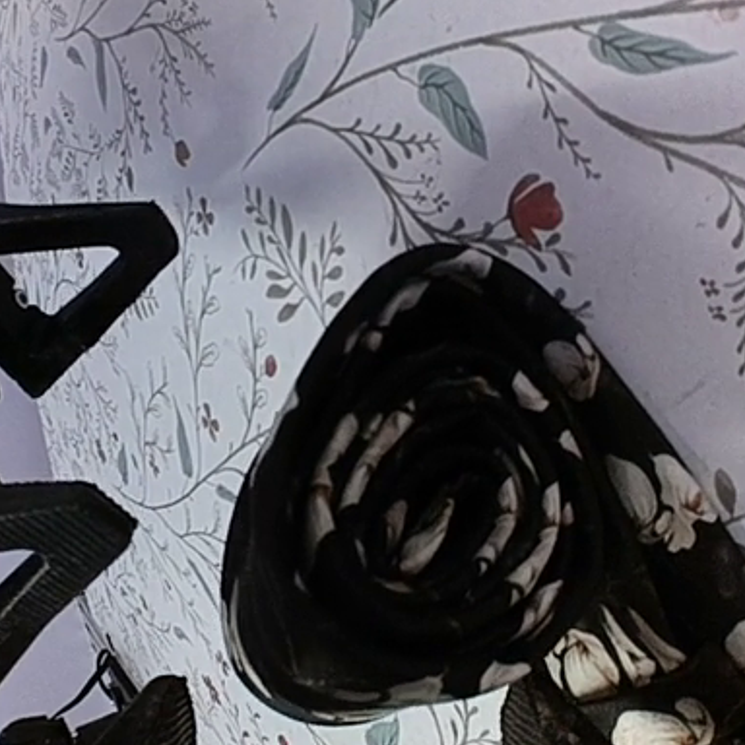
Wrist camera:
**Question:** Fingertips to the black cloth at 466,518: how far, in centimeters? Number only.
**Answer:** 3.4

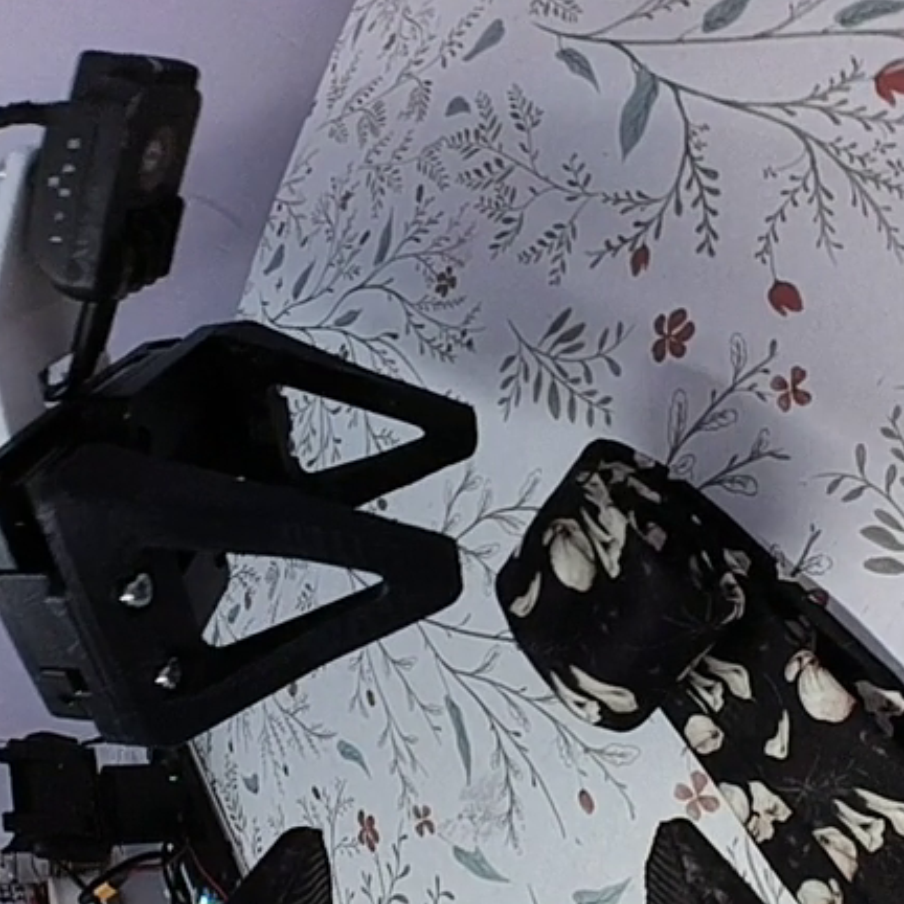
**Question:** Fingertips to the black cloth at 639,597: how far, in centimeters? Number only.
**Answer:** 7.2

